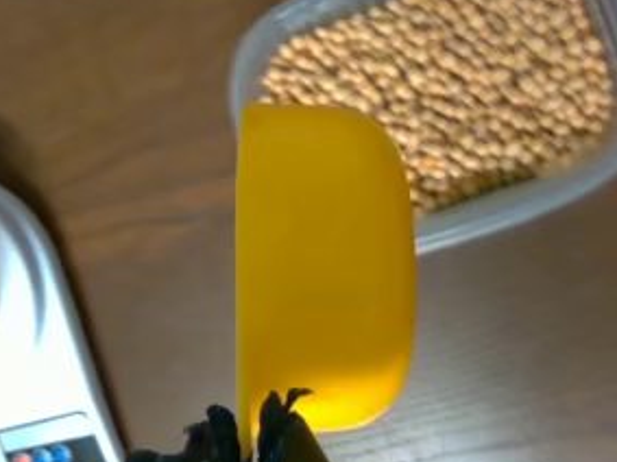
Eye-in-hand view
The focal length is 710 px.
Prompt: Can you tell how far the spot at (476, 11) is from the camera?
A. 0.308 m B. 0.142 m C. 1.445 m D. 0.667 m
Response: A

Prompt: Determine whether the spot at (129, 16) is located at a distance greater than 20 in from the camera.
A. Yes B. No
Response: B

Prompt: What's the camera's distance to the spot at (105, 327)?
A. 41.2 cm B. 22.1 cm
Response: A

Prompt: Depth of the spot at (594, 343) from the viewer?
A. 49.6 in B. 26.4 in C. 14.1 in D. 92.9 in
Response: C

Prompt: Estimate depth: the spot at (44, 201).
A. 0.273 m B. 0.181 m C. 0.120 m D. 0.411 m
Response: D

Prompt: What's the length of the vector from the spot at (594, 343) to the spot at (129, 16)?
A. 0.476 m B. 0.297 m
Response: B

